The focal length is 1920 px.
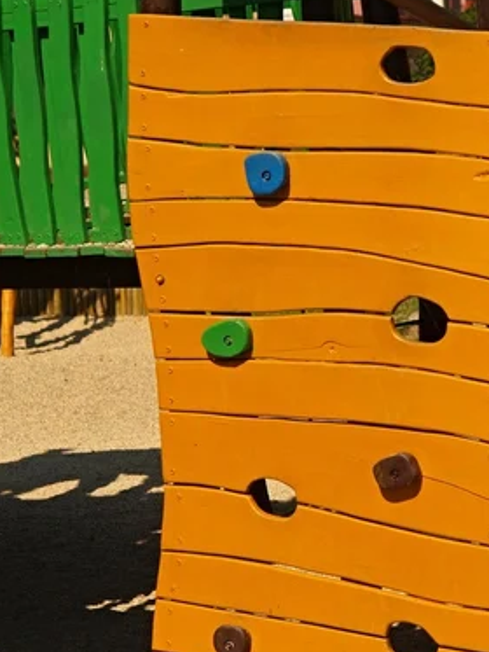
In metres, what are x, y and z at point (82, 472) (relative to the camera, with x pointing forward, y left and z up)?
(12.88, 1.08, -0.98)

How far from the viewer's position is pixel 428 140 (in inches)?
242

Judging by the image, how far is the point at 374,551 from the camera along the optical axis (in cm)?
635

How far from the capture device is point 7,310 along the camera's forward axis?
17.8 meters

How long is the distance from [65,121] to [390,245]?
148 centimetres

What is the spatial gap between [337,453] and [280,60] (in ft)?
4.28

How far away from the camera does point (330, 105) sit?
6.25m

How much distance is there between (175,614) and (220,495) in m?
0.46

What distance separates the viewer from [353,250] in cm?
627

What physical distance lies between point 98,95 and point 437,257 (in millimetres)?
1545

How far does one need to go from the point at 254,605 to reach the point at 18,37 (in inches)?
89.5

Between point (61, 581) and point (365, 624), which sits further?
point (61, 581)

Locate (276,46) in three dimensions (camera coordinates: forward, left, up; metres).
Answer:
(6.28, -0.11, 0.91)

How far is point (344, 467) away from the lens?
636cm

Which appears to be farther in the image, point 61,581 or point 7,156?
point 61,581

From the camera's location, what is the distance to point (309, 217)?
6.31 m

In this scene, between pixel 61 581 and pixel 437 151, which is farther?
pixel 61 581

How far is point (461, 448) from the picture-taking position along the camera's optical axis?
620 centimetres

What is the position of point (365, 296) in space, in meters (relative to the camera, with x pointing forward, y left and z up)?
(6.27, -0.40, 0.10)

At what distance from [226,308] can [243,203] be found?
36 centimetres

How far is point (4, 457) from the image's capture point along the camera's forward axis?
13710mm
